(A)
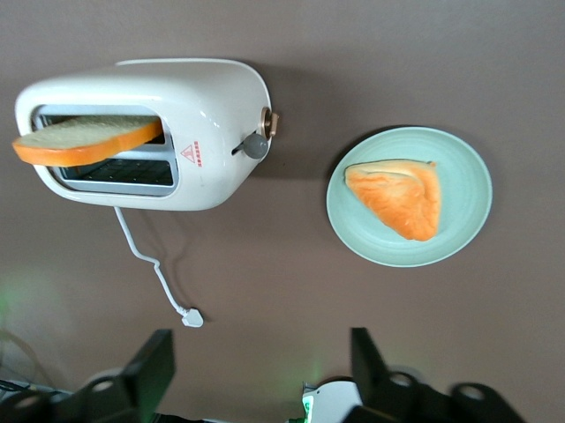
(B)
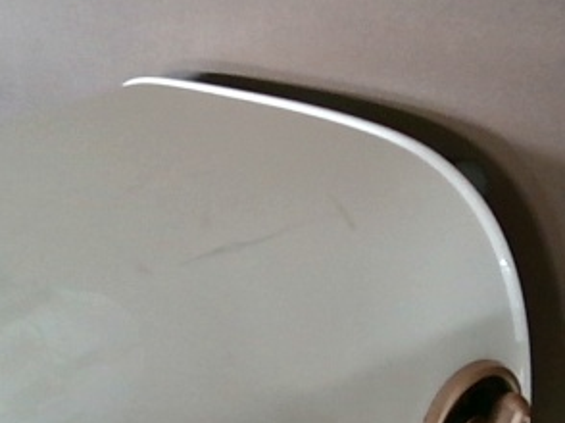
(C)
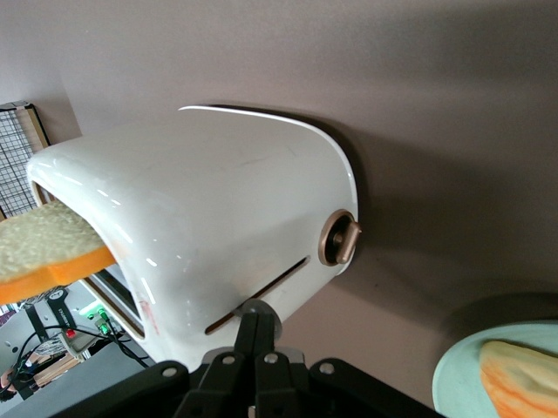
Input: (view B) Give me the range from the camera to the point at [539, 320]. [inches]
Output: 8.2
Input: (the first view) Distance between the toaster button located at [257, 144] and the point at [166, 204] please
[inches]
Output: 4.3
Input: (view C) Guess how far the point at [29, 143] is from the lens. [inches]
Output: 33.3
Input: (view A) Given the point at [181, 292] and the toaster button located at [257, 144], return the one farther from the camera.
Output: point at [181, 292]
